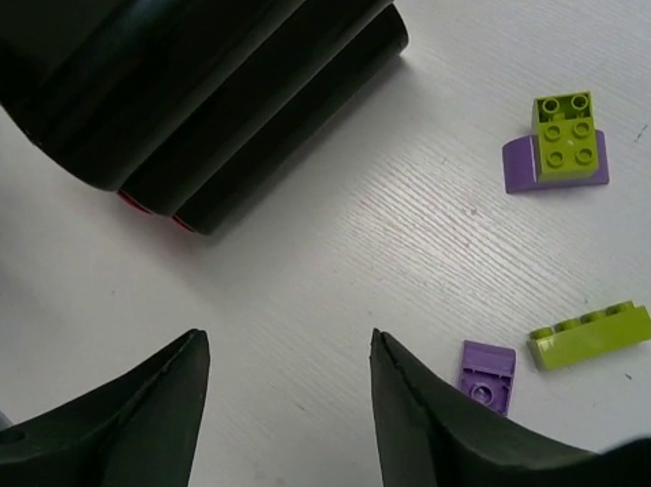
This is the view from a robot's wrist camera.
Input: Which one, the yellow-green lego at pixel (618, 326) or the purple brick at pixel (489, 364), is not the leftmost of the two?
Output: the yellow-green lego
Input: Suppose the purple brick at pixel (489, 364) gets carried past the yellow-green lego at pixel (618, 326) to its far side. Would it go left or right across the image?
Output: right
